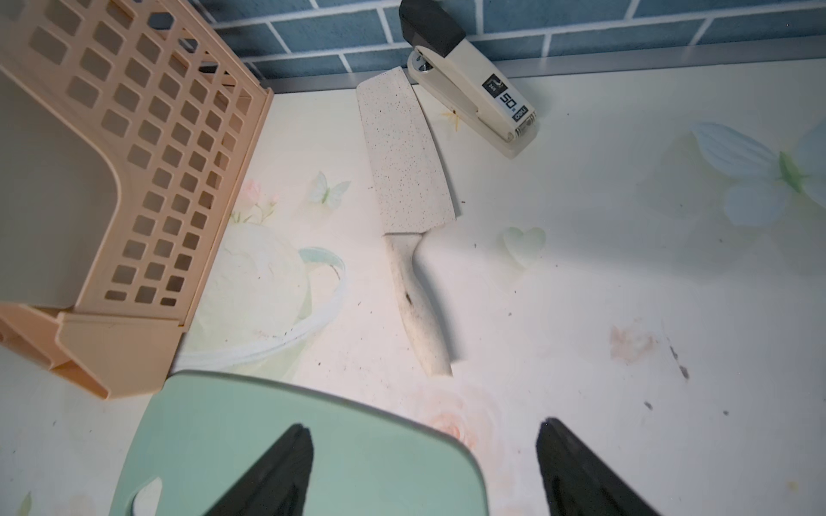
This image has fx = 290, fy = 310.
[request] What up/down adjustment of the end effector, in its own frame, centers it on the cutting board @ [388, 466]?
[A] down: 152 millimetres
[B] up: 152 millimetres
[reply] A
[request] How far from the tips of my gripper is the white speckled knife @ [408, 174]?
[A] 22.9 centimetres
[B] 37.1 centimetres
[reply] A
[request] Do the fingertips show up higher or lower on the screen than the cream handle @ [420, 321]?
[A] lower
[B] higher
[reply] A
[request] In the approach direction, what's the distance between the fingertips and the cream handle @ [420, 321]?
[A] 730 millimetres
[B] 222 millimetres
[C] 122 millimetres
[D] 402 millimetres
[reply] C
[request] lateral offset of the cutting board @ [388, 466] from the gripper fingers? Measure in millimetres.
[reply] left: 20 millimetres
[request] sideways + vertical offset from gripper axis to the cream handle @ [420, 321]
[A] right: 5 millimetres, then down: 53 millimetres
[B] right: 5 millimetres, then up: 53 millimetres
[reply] A
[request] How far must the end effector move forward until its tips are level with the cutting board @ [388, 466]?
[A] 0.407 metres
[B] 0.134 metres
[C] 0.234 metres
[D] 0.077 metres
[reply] D
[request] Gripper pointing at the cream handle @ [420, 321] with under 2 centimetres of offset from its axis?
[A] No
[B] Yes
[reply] A
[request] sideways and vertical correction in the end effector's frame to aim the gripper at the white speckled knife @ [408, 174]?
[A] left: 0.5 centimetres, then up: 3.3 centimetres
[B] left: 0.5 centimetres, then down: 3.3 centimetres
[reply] A
